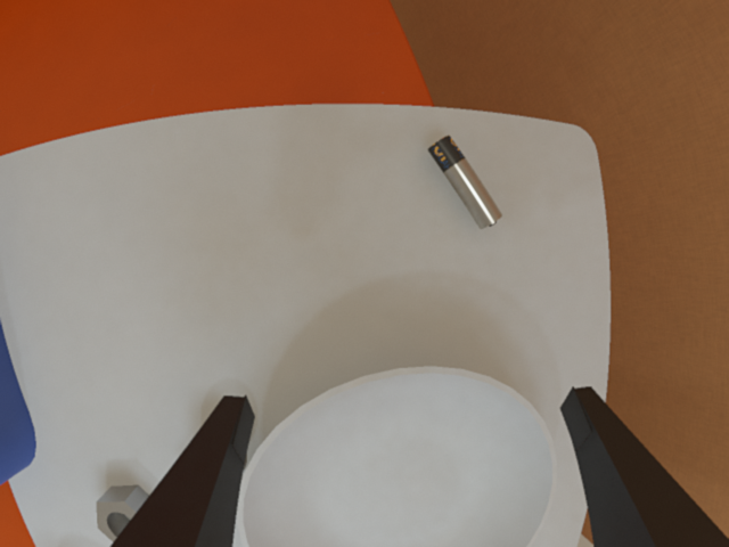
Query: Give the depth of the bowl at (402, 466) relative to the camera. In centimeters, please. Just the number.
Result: 17.8
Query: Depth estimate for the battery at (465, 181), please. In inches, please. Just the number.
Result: 6.9
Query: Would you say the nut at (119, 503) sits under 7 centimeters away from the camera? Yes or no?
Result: no
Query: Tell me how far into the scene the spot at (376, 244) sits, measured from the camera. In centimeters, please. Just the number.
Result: 18.2
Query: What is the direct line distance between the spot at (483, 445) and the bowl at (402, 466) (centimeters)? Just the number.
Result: 4.6
